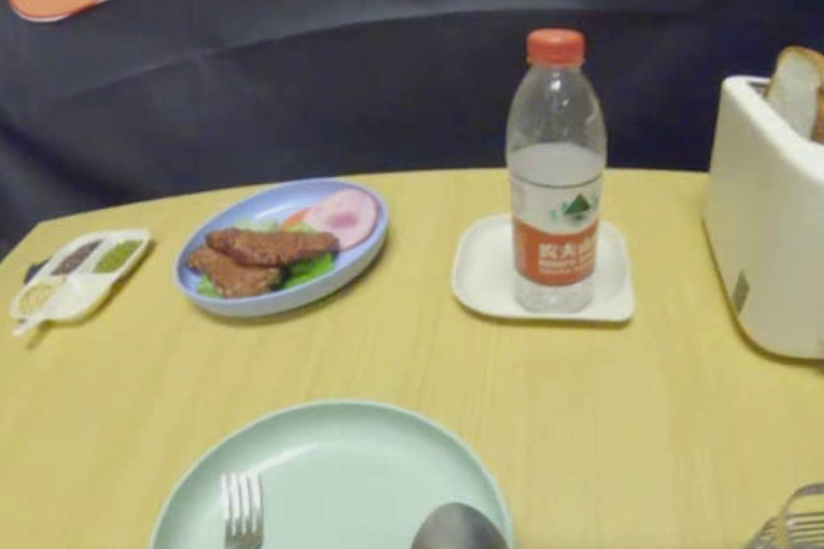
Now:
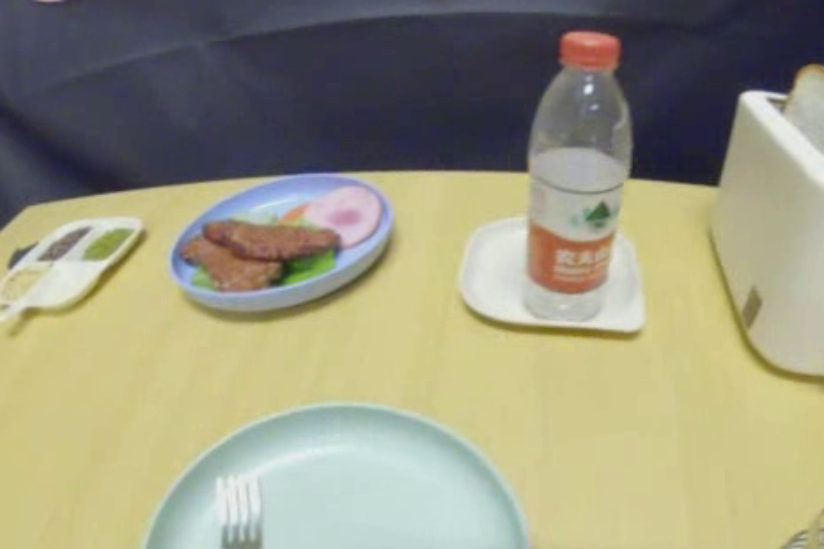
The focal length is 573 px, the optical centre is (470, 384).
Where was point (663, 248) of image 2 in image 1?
[655, 237]
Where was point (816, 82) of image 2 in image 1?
[795, 64]
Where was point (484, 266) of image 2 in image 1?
[476, 263]
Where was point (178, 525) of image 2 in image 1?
[183, 520]
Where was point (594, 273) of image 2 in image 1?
[580, 265]
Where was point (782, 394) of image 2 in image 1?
[773, 377]
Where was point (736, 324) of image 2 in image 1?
[727, 310]
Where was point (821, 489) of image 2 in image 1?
[809, 473]
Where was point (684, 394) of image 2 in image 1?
[674, 381]
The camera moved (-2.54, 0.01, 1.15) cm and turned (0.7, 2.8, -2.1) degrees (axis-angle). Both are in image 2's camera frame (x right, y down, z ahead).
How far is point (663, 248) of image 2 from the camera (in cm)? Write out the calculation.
Match in image 1: (655, 237)
Lens distortion: too large to triangulate
Estimated depth ≈ 50.2 cm
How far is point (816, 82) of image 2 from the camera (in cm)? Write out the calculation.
Match in image 1: (795, 64)
Lens distortion: too large to triangulate
Estimated depth ≈ 32.0 cm
